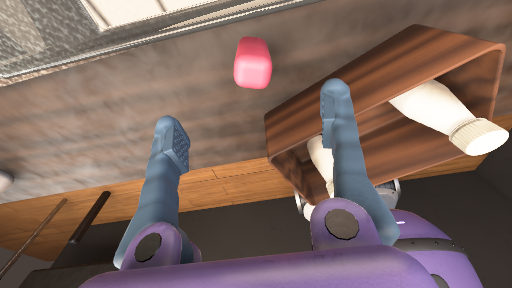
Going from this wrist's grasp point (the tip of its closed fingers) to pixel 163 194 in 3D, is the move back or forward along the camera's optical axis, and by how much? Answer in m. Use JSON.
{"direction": "back", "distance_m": 0.049}

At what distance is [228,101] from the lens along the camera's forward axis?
27.4 centimetres

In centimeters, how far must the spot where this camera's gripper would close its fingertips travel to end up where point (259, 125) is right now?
17.2

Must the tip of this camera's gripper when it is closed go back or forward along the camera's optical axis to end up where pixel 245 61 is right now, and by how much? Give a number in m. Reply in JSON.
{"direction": "forward", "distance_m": 0.019}

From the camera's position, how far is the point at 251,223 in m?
1.688

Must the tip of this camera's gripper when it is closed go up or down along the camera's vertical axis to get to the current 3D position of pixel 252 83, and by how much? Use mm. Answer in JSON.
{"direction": "up", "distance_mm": 33}

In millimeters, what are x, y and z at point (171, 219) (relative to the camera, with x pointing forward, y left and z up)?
(83, 39, -35)

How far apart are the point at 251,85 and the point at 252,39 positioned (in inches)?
2.75

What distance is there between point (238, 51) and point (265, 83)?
4.1 cm

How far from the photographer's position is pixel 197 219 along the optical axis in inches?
72.74

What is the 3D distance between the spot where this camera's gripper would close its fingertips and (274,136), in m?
0.104

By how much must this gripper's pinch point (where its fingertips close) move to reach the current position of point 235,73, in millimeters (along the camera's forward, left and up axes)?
(28, 13, 41)

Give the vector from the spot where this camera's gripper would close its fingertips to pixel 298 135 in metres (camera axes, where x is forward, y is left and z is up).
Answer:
(0.073, -0.054, -0.012)

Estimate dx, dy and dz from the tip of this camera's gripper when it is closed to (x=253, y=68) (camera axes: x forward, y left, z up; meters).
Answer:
(0.022, -0.003, 0.043)

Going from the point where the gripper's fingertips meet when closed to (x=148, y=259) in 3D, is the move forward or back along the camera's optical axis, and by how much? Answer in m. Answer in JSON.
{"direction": "back", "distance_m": 0.075}

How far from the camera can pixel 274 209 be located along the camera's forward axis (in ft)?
5.703

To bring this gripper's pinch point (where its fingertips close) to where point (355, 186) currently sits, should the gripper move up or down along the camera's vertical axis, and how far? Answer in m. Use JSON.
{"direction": "down", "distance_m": 0.037}

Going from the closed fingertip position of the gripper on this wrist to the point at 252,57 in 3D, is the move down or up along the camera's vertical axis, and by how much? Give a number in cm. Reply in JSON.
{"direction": "up", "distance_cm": 5.2}

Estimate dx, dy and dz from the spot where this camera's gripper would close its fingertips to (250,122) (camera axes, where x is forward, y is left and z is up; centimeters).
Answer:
(16.7, 0.4, 1.4)

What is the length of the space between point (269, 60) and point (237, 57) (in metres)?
0.028
